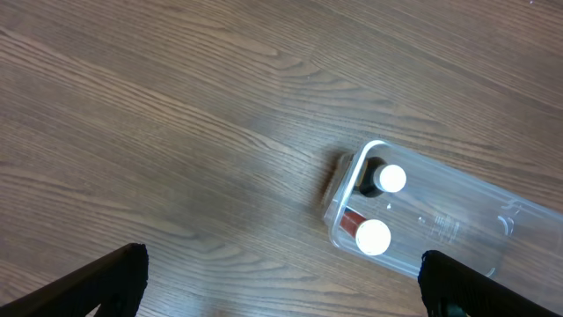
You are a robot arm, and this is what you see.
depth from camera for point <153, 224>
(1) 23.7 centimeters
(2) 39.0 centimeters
(2) 39.0 centimeters
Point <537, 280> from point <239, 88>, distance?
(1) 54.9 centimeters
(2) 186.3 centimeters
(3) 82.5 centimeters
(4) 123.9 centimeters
(1) 54.9 centimeters
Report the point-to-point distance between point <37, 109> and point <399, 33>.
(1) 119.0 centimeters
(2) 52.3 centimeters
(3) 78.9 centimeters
(2) 52.3 centimeters
